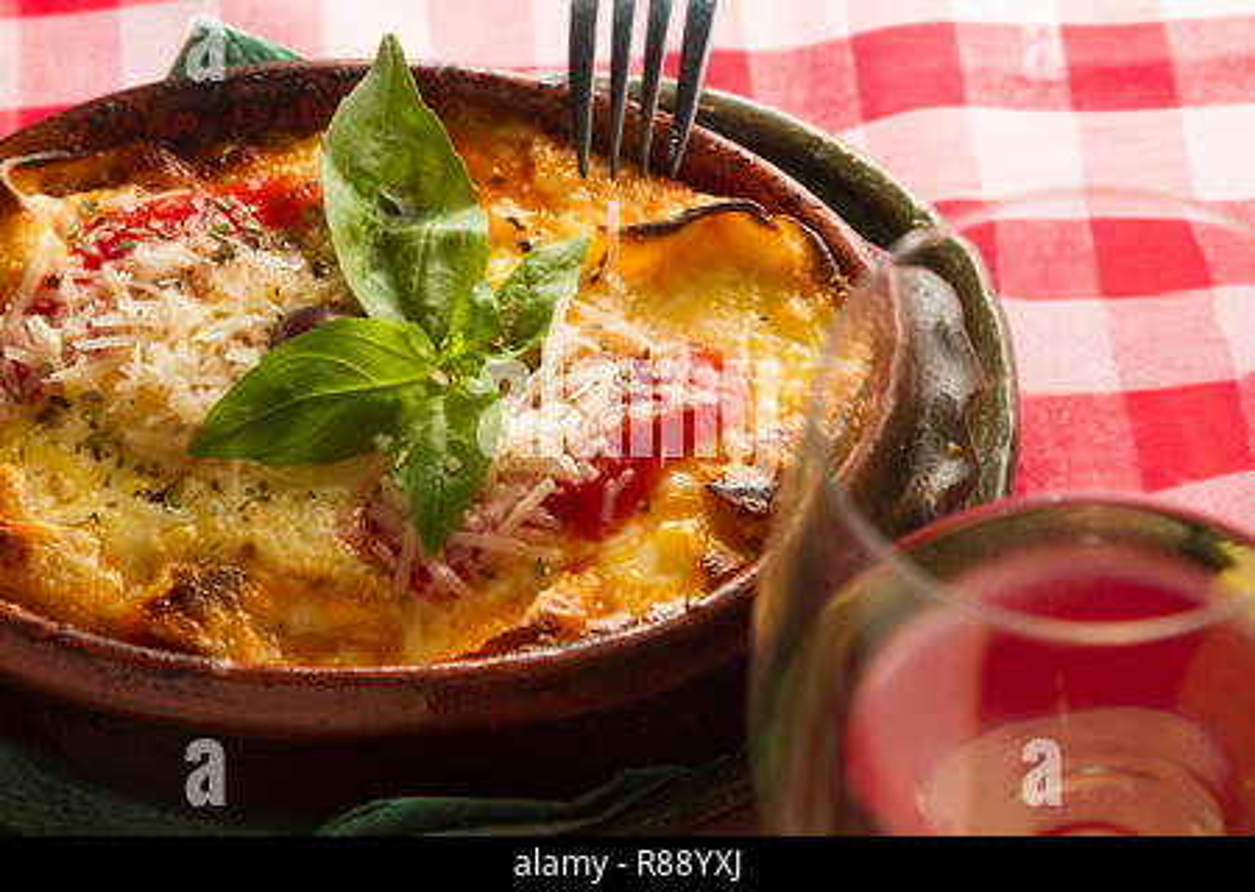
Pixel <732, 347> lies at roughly 50.9 centimeters from the camera.
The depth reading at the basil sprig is 49.4 centimeters.
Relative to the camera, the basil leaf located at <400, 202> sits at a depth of 50.9 centimeters.
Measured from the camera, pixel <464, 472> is 46.9 centimeters away.
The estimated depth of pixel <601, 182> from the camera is 53.7 centimeters.
